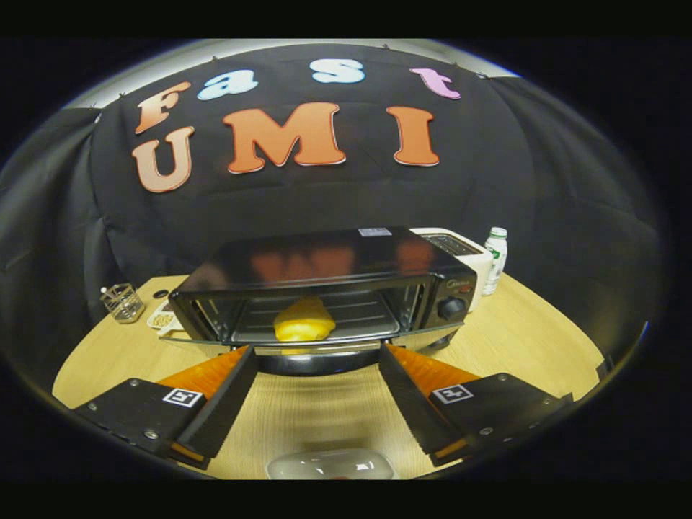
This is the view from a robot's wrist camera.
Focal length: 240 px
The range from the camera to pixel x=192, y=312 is 234 mm.
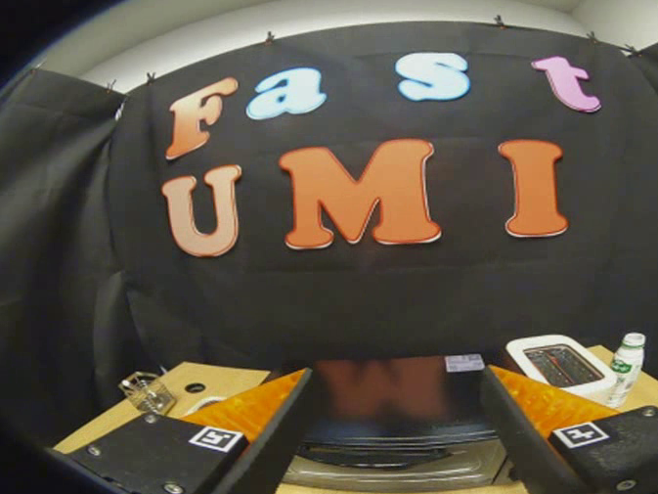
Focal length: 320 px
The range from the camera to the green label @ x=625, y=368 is 293 mm.
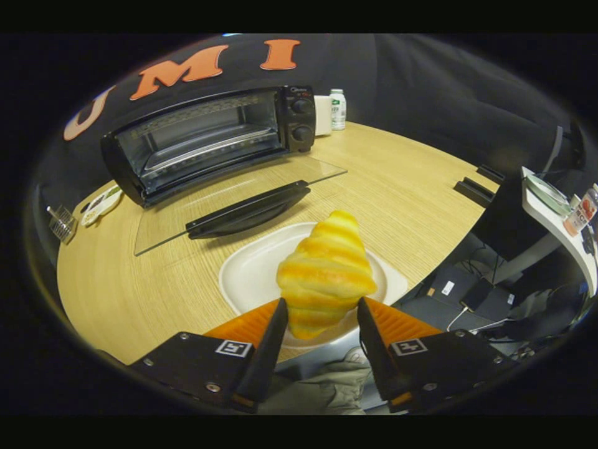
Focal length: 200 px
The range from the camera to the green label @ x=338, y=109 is 535 mm.
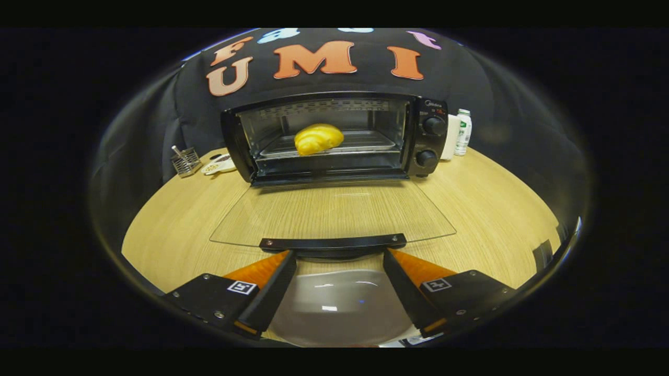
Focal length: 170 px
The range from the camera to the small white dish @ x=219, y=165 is 411 mm.
